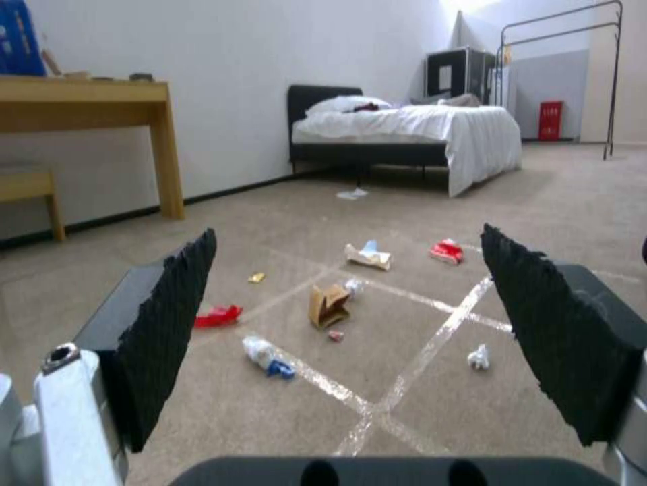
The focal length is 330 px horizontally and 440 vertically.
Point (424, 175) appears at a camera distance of 12 feet.
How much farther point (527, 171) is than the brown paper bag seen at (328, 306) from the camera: 8 feet.
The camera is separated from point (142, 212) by 9 feet.
